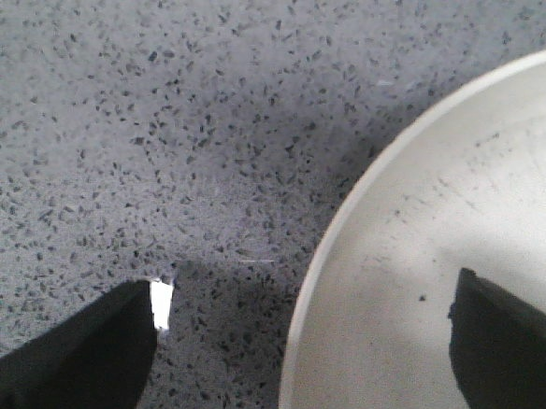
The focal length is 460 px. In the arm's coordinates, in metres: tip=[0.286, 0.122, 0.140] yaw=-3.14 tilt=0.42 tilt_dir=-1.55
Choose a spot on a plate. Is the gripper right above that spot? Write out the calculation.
Plate: at (484, 187)
Spot straight below the gripper: (298, 336)
Offset right in the image ≈ 0.055 m
Offset up in the image ≈ 0.042 m
Image right, in the arm's axes = (cos(yaw), sin(yaw)) = (cos(-3.14), sin(-3.14)) = (-1.000, -0.002)
Image up, in the arm's axes = (-sin(yaw), cos(yaw)) = (0.002, -1.000)
Move = offset right × image right + offset up × image up = 0.055 × (-1.000, -0.002) + 0.042 × (0.002, -1.000) = (-0.055, -0.042) m
Target = tip + move = (0.286, 0.122) + (-0.055, -0.042) = (0.231, 0.080) m
Distance to move = √((-0.055)² + (-0.042)²) = 0.069 m
Lined up (within 0.02 m)? 0.069 ≥ 0.02, so no
